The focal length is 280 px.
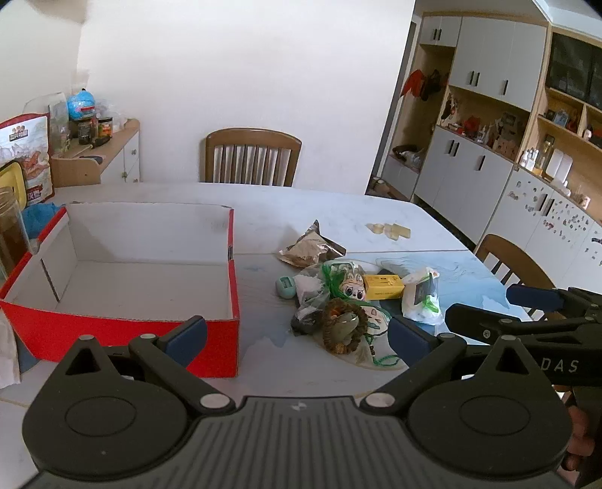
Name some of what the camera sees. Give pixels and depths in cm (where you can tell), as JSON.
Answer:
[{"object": "foil packet", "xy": [310, 248], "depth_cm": 47.8}, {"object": "cartoon pouch", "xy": [352, 288], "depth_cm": 43.1}, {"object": "brown bead bracelet", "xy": [344, 329]}, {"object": "red cardboard box", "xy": [124, 331], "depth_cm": 21.1}, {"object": "white table", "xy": [263, 214], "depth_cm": 62.3}, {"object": "white bag", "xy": [423, 299], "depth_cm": 42.0}]

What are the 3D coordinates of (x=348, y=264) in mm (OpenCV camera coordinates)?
(88, 24, 486)

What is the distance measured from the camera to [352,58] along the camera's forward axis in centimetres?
117.1

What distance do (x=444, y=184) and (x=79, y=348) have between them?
9.360 ft

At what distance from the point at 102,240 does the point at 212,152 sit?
90.2cm

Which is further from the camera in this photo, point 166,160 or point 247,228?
point 166,160

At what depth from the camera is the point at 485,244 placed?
0.831m

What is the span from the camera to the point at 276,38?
1.025 meters

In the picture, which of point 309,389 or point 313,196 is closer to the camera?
point 309,389

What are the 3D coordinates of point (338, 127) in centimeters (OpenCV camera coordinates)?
(21.3, -65.5, 139.2)

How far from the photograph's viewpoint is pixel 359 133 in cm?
144.4

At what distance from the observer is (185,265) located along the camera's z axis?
0.434 metres

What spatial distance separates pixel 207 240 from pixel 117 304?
17.0 centimetres

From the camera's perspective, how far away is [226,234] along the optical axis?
1.374 ft

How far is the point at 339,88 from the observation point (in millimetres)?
1259

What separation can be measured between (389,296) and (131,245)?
435mm

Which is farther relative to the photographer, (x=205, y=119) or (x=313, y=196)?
(x=205, y=119)

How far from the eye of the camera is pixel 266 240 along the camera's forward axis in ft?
1.793
